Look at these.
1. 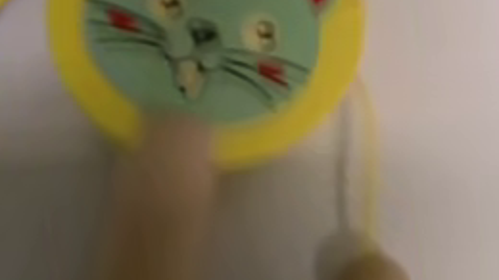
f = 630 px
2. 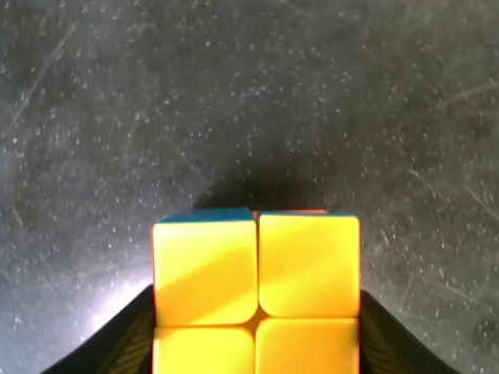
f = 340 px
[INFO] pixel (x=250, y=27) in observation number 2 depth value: 134 millimetres
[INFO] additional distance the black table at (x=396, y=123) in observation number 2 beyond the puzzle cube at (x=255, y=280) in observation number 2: 47 millimetres
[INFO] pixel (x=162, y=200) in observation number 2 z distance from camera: 130 millimetres
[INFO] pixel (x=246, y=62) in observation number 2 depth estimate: 133 millimetres
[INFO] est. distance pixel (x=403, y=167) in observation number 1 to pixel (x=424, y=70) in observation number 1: 18 millimetres
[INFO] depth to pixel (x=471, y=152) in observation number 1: 117 millimetres
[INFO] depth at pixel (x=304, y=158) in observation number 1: 110 millimetres
